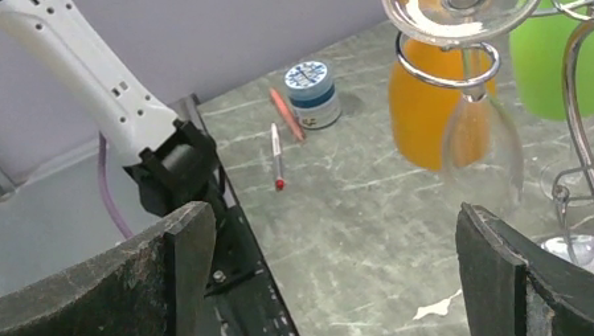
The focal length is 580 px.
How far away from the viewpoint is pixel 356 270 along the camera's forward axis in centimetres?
60.1

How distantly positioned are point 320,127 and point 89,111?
0.313m

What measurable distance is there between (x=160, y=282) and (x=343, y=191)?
579mm

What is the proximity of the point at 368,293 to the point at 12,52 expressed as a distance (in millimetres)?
562

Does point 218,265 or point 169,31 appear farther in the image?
point 169,31

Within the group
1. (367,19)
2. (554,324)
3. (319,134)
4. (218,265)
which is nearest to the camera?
(554,324)

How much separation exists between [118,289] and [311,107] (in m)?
0.680

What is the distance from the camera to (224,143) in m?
0.819

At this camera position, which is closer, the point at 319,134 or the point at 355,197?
the point at 355,197

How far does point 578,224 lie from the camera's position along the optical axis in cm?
55.5

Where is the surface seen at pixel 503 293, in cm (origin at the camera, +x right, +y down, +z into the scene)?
(3.6, 2.2, 9.8)

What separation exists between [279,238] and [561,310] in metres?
0.595

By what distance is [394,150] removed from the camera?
2.330 feet

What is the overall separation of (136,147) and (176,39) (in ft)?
1.082

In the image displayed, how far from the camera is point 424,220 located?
619mm

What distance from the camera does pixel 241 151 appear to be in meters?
0.795

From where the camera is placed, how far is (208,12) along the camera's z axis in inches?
33.35

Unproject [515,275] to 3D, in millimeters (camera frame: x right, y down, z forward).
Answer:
(36, 18, 91)

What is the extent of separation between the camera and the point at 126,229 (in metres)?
0.675

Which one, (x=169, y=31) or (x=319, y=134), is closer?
(x=319, y=134)

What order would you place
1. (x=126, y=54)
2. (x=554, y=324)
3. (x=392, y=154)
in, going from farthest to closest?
1. (x=126, y=54)
2. (x=392, y=154)
3. (x=554, y=324)

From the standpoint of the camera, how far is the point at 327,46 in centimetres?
95.1

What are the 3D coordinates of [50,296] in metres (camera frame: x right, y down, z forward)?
(-0.036, 0.019, 0.089)
